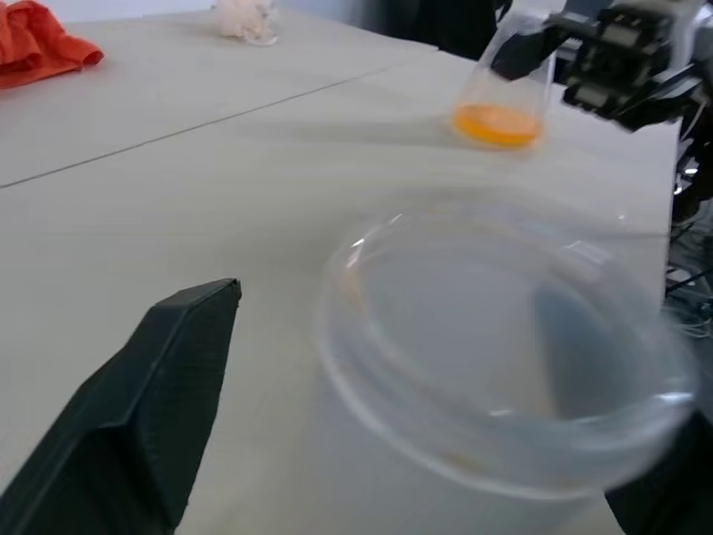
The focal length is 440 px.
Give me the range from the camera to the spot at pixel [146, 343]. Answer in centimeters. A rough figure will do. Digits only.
7
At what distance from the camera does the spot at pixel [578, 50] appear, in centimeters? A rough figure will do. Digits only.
28
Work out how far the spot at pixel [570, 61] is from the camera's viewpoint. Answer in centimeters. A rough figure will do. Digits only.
29
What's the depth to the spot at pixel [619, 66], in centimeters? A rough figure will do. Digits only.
27
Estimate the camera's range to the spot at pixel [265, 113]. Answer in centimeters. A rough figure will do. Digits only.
42
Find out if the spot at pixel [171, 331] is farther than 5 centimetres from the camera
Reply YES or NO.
YES.
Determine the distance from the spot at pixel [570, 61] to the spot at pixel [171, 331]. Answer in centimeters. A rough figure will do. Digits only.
32
